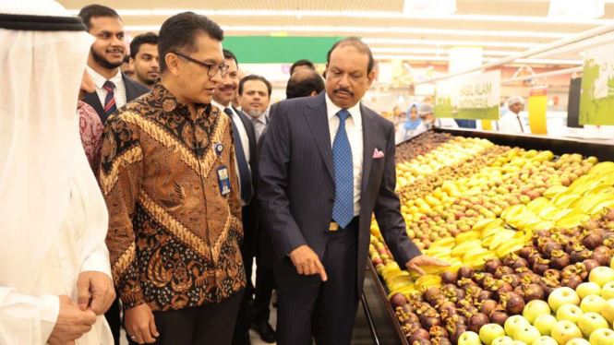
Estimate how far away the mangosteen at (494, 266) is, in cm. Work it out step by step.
Edges: (483, 265), (502, 265)
Actual size ≈ 8.8 cm
Size in the image = 502 − 483 = 19 px
Focal length ≈ 440 px
Distance from the camera = focal length × actual size / size in the image = 440 × 8.8 / 19 = 203.8 cm
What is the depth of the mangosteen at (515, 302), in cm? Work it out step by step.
Edges: (512, 291), (512, 315)
Actual size ≈ 9.1 cm
Size in the image = 315 − 291 = 24 px
Distance from the camera = focal length × actual size / size in the image = 440 × 9.1 / 24 = 166.8 cm
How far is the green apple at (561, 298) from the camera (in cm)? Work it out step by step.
Edges: (547, 303), (576, 293)
Actual size ≈ 11.4 cm
Size in the image = √((576 − 547)² + (303 − 293)²) = 31 px
Distance from the camera = focal length × actual size / size in the image = 440 × 11.4 / 31 = 161.8 cm
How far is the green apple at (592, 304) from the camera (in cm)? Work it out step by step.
Edges: (580, 303), (605, 303)
Actual size ≈ 8.5 cm
Size in the image = 605 − 580 = 25 px
Distance from the camera = focal length × actual size / size in the image = 440 × 8.5 / 25 = 149.6 cm
